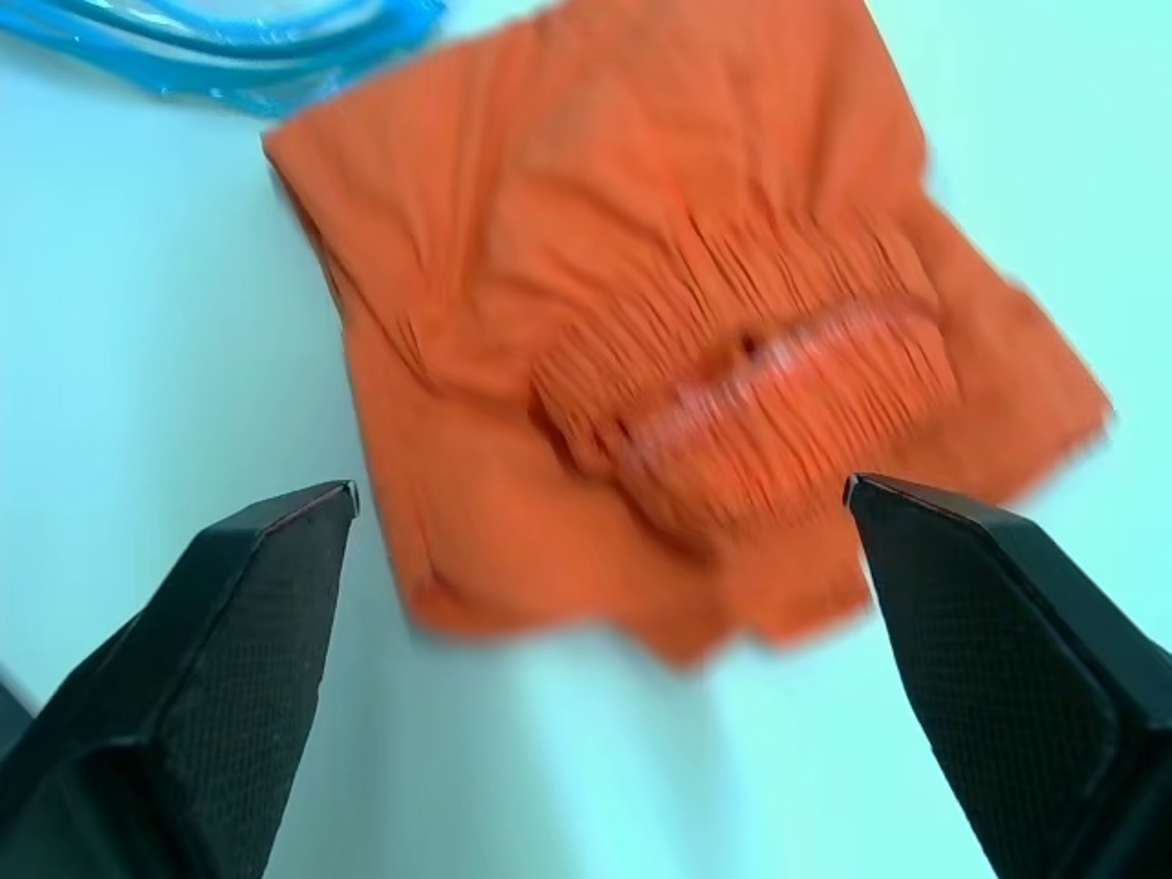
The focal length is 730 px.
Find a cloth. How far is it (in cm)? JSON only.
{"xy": [656, 292], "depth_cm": 17.5}
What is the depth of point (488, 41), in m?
0.20
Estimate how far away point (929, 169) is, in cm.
23.8
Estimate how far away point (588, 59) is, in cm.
19.6
